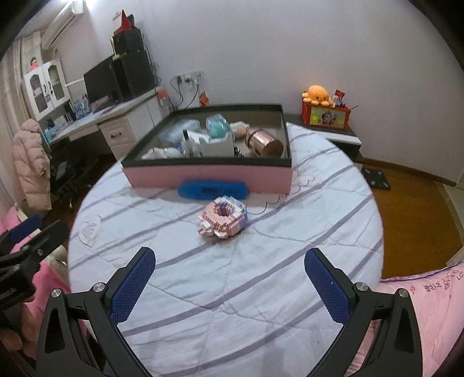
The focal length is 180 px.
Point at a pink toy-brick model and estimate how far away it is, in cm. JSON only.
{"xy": [222, 220], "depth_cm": 20.4}
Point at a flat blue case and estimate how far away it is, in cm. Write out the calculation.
Position in the image: (212, 190)
Endpoints: (177, 190), (247, 190)
Size in pixels = 247 − 177 = 70 px
Actual size ≈ 10.5 cm
Distance = focal length × actual size / size in pixels = 180 × 10.5 / 70 = 27.0 cm
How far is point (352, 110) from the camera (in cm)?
103.5
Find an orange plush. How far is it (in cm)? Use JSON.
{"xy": [316, 94], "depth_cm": 89.3}
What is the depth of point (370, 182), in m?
1.15
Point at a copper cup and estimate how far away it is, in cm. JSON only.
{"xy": [264, 142], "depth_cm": 27.1}
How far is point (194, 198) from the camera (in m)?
0.26
